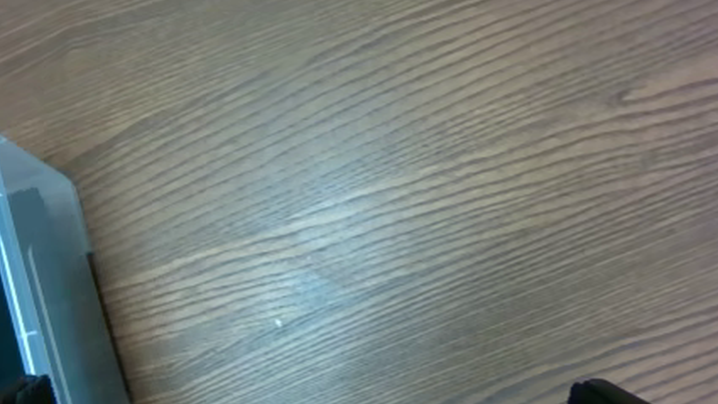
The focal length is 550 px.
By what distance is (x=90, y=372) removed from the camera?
34.2cm

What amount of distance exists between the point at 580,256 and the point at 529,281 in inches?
1.61

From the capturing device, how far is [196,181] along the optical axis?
1.395ft

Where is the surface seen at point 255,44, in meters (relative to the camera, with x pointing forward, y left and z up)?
(0.443, 0.085, 0.128)

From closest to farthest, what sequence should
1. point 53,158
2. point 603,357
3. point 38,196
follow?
1. point 38,196
2. point 603,357
3. point 53,158

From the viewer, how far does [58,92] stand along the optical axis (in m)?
0.440

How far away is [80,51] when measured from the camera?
44.5 centimetres

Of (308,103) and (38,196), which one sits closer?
(38,196)

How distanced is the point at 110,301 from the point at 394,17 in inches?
12.49

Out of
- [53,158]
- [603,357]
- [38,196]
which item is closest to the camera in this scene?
[38,196]

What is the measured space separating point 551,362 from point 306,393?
176 millimetres

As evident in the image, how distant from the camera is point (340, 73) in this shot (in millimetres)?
438

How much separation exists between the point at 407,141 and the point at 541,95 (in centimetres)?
10.7

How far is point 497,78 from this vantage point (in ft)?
1.425

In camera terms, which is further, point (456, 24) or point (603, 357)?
point (456, 24)

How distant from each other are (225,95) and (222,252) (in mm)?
127

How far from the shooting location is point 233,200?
422 millimetres

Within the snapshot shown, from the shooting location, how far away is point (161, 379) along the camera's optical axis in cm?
40.0

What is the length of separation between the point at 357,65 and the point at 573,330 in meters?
0.255

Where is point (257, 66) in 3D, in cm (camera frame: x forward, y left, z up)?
(44.0, 8.3, 11.0)

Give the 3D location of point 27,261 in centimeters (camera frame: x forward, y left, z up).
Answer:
(29.1, 18.6, -3.3)

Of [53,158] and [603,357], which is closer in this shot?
[603,357]

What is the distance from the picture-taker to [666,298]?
40.6cm
